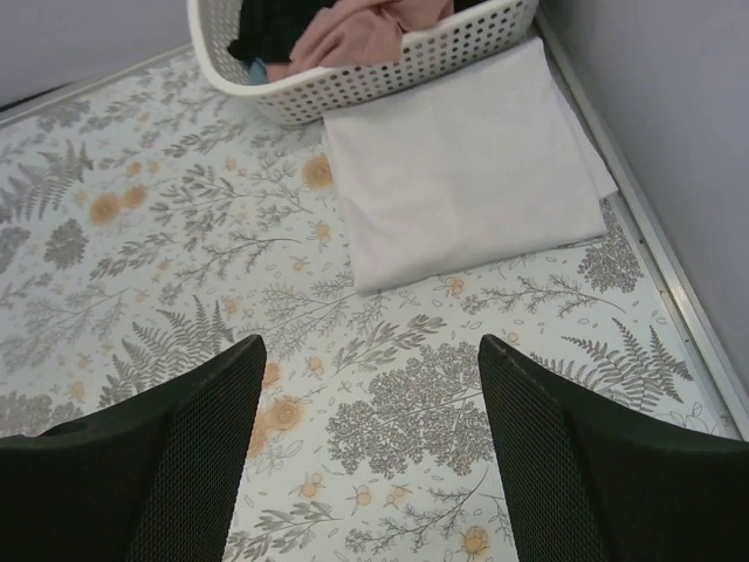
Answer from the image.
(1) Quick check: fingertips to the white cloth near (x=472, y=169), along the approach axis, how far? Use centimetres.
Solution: 26.4cm along the approach axis.
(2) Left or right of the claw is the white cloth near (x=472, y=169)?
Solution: Looks like right.
